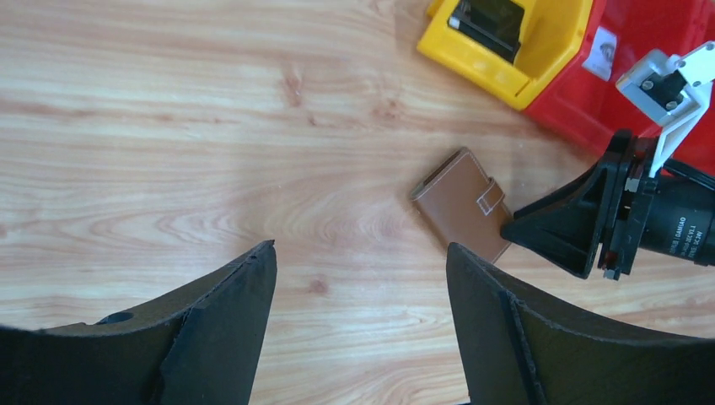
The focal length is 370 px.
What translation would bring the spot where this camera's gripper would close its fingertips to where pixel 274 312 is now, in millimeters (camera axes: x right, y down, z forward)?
(-71, 69, 146)

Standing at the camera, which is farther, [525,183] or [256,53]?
[525,183]

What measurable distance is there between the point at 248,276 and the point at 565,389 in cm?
8.5

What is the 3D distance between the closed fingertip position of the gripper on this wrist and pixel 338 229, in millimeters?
167

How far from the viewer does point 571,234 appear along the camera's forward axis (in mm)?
294

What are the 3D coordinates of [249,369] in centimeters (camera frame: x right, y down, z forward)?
(-3.6, 5.1, 11.3)

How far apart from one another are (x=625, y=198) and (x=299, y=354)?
273mm

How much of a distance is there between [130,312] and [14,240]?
0.254 metres

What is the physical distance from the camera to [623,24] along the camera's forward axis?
1.362ft

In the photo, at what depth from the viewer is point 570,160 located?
396 mm

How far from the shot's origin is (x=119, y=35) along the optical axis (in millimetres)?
273

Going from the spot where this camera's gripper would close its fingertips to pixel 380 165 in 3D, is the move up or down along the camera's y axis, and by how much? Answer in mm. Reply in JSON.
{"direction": "up", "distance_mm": 54}

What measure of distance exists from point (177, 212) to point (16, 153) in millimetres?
110

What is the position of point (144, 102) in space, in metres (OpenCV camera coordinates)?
(-0.168, -0.079, 0.276)

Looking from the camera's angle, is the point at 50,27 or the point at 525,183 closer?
the point at 50,27

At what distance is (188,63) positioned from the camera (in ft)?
0.941

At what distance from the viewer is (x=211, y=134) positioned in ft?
0.948

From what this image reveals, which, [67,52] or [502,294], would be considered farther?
[67,52]

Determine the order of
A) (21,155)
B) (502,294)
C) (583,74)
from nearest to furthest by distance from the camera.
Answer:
(502,294)
(21,155)
(583,74)

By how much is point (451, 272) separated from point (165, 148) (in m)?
0.242

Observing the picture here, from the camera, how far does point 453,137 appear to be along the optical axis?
0.354 m

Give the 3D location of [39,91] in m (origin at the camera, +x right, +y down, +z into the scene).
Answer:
(-0.231, -0.081, 0.256)

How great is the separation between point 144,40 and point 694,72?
0.372 m

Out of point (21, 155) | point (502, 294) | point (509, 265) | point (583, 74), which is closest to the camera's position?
point (502, 294)

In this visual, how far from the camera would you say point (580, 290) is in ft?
1.283

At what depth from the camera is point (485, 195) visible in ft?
1.111

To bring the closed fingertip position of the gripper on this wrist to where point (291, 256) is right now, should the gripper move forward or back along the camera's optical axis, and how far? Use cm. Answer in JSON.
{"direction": "forward", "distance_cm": 15.3}
